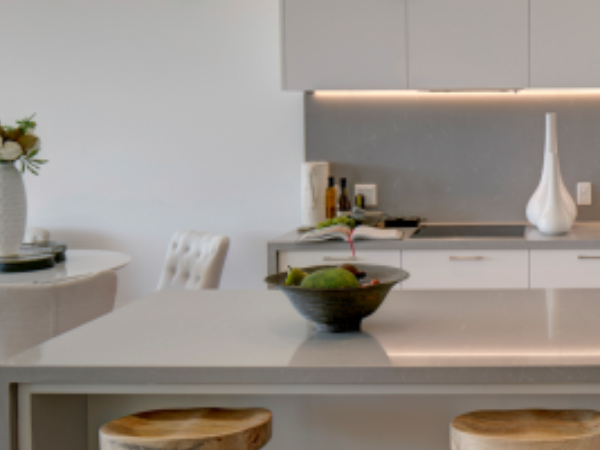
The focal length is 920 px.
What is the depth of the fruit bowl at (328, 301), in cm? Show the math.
Opposite edges: (267, 286), (408, 272)
True span ≈ 32.4 cm
Span in pixels = √((408 − 267)² + (286 − 272)²) = 142 px
Distance = focal length × true span ÷ span in pixels = 920 × 32.4 ÷ 142 = 209.9 cm
